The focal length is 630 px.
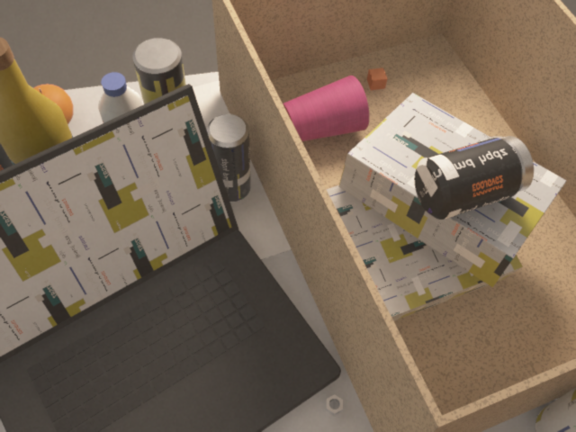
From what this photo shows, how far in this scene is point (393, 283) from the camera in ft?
2.481

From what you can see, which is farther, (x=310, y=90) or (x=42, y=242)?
(x=310, y=90)

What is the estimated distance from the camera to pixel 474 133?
0.792 meters

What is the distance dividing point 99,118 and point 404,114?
18.17 inches

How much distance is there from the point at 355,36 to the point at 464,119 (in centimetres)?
21.5

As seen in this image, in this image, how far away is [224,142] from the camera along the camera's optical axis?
77.1cm

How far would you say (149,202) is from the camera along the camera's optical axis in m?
0.755

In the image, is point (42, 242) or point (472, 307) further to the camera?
point (472, 307)

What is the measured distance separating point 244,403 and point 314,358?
3.90 inches

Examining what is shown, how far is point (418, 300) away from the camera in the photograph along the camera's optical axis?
2.466 ft

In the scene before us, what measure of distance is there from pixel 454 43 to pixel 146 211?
0.597 meters

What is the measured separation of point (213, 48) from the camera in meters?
2.248

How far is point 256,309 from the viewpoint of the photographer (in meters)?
0.792

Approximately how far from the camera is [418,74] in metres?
1.019

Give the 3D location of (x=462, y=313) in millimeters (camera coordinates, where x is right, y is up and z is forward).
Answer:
(223, -125, 808)

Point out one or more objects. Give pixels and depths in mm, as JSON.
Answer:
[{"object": "can", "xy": [232, 153], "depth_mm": 784}, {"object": "box", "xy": [398, 200], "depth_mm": 738}, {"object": "cup", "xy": [330, 110], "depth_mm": 883}]

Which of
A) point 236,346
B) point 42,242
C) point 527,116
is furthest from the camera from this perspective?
point 527,116

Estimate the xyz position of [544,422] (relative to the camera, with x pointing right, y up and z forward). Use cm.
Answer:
(29.0, -23.3, 71.2)
